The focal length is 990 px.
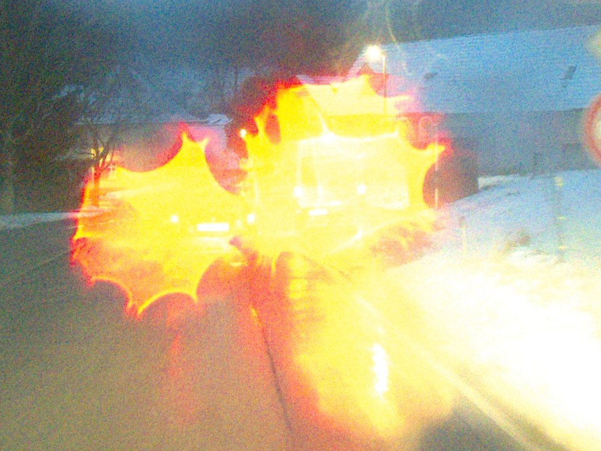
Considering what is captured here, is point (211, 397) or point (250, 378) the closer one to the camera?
point (211, 397)

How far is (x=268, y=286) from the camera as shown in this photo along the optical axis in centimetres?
1607

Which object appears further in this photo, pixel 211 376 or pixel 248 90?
pixel 248 90

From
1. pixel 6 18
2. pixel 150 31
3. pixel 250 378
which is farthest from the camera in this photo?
pixel 150 31

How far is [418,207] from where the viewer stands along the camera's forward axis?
38881mm

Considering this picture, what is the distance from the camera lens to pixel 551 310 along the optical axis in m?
9.38

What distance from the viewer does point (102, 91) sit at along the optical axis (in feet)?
142

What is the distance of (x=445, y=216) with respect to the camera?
97.6 feet

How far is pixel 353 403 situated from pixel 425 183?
32041 millimetres

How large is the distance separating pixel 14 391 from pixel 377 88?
215 ft

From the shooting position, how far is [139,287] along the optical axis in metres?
16.0

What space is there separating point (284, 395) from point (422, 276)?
7006 millimetres

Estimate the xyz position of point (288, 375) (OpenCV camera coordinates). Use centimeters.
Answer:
(-10, 116, 817)

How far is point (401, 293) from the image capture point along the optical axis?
42.2 ft

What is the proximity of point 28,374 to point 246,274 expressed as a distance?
314 inches

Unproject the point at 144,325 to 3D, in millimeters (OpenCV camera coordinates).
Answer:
(-1760, 1076, 11181)

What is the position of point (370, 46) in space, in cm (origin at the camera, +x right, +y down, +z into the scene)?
(531, -1304, 7585)

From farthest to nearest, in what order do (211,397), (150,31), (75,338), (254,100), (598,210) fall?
(254,100)
(150,31)
(598,210)
(75,338)
(211,397)

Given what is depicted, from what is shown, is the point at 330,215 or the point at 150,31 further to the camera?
the point at 150,31

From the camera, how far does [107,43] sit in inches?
1536

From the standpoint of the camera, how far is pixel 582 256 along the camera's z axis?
1325 cm

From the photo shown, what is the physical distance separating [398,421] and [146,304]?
7014 millimetres

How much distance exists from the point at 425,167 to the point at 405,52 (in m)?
35.7
